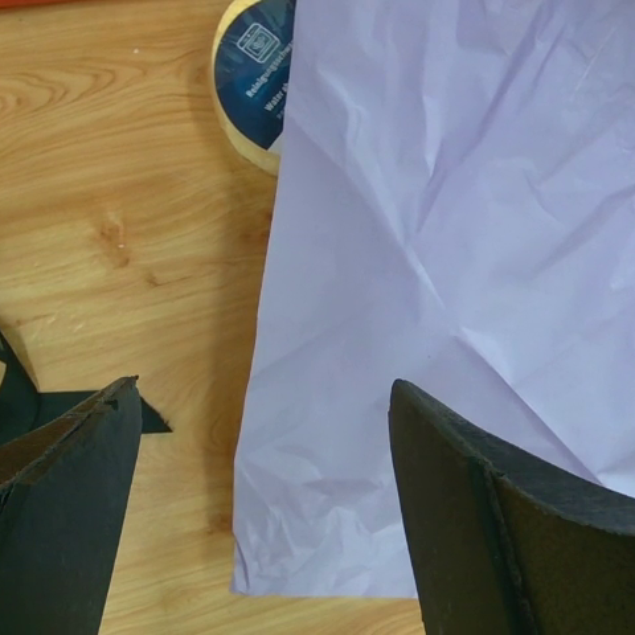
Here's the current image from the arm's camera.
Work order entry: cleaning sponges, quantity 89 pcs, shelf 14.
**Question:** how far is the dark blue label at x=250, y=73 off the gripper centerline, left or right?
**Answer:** Left: 0.3 inches

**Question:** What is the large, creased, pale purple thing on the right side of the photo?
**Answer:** It is a wrinkled sheet that looks like paper.

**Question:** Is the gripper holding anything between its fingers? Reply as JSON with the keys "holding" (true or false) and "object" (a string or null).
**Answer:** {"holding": false, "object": null}

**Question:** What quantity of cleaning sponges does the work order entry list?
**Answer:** 89 pcs

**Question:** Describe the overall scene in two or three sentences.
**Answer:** The camera looks down at a surface with a light wood grain, much of it covered by a wrinkled, pale purple sheet. A pale yellow item with a dark blue label is partly hidden under the sheet near the top. Two dark gripper fingers reach in from the bottom, and a dark, pointed object lies at the left edge.

